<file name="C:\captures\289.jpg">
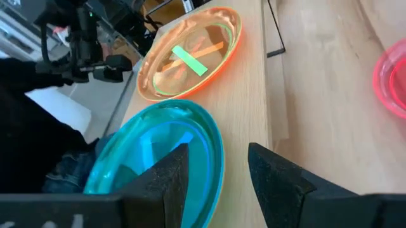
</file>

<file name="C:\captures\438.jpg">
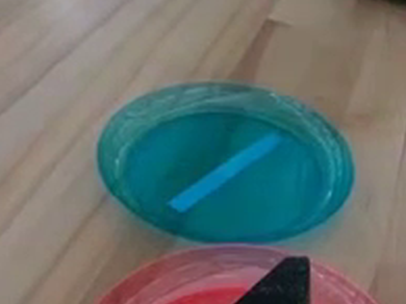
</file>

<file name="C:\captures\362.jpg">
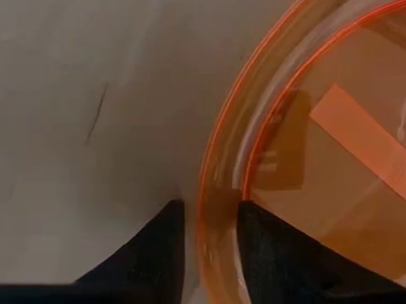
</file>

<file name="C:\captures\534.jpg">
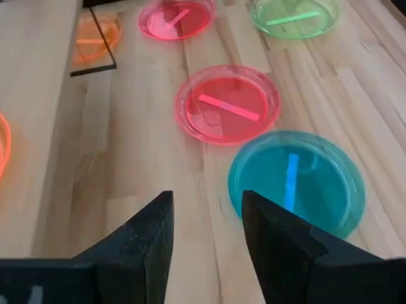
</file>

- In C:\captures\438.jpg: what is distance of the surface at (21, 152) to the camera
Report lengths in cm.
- 42.3 cm.
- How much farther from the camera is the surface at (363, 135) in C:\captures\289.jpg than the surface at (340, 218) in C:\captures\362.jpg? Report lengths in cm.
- 14.0 cm.
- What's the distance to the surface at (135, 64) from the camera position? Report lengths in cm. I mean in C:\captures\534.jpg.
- 50.2 cm.
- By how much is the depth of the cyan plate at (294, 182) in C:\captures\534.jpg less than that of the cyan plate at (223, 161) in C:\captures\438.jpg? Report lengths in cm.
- 6.9 cm.
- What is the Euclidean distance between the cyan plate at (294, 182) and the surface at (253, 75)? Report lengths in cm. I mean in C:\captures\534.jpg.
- 19.8 cm.
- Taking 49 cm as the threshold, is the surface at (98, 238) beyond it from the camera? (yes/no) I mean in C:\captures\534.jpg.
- No.
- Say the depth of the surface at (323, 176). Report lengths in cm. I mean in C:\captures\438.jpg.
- 41.9 cm.
